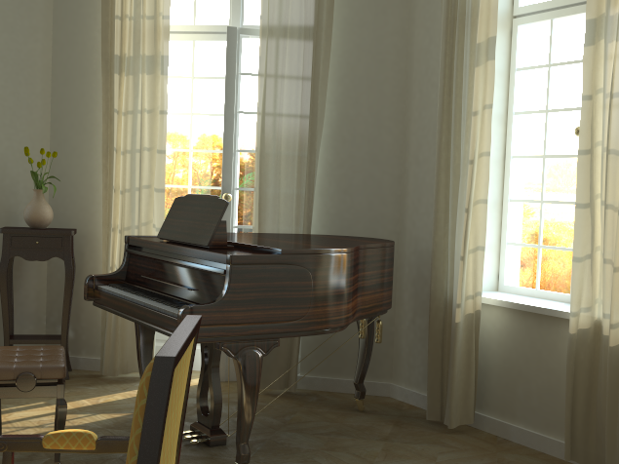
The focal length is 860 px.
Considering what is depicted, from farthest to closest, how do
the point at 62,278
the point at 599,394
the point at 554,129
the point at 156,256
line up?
the point at 62,278 > the point at 554,129 > the point at 156,256 > the point at 599,394

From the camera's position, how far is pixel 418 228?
6.10 m

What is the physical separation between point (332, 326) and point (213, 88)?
2.97 m

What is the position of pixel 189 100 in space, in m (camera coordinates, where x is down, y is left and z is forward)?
(-1.05, 0.95, 6.97)

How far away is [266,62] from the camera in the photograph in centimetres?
623

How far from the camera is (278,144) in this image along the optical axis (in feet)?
20.5

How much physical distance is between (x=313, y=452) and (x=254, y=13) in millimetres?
3559

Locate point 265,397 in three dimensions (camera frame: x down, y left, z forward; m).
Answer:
(1.18, 0.31, 6.19)

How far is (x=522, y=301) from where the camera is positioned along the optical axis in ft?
17.3

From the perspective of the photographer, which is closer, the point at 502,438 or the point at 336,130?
the point at 502,438

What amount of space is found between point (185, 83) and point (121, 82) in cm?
59

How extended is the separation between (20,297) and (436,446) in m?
3.58

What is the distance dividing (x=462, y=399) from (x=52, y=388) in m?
2.47

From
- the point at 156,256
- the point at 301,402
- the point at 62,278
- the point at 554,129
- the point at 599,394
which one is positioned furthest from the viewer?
the point at 62,278

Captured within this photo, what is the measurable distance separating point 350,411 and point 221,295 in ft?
6.51

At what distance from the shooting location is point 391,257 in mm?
5461

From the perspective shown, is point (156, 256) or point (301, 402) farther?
point (301, 402)

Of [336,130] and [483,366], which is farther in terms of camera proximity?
[336,130]

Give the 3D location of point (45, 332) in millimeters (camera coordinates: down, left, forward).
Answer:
(806, 2106, 6981)

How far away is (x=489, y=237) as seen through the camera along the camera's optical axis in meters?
5.77

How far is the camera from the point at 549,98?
5481mm

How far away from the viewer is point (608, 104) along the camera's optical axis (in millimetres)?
4498

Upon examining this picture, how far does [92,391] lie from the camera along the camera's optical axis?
20.3ft
